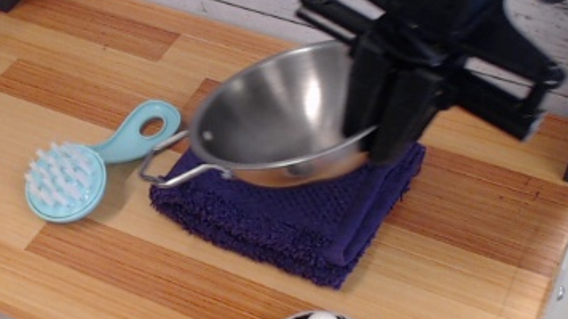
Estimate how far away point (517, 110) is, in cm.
34.5
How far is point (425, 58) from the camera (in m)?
0.359
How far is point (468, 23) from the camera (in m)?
0.341
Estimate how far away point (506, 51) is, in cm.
33.8
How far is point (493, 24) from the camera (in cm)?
34.9
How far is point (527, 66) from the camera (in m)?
0.334
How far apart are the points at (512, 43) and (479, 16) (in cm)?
1.6
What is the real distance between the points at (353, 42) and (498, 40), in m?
0.055
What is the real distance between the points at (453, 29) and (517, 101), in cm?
3.8
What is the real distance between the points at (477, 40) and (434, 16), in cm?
1.8
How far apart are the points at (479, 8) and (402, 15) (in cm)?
2.7
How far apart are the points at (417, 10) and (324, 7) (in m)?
0.043
